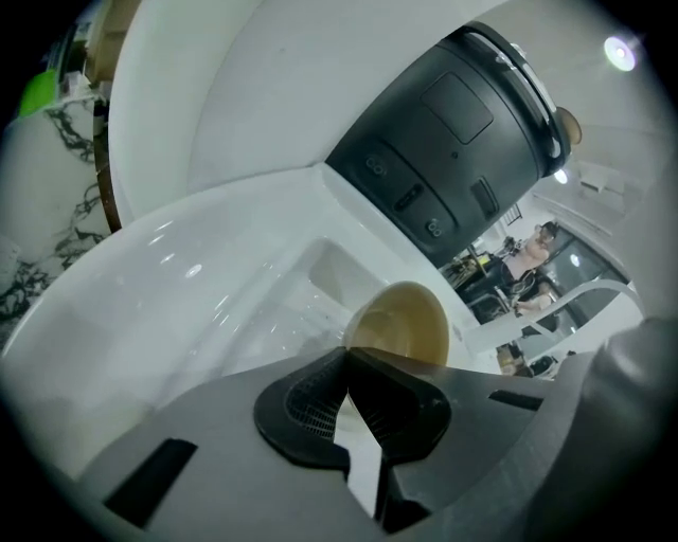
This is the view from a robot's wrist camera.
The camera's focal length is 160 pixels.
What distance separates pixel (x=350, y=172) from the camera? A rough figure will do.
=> 0.36 m.
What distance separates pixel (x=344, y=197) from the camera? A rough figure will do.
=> 0.21 m.
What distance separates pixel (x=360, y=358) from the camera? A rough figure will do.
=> 0.09 m.
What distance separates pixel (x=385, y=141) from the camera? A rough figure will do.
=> 0.31 m.
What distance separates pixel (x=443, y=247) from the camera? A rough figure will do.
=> 0.42 m.
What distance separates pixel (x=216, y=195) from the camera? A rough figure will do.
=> 0.08 m.
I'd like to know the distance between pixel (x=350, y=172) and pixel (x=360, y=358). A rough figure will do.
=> 0.40 m.
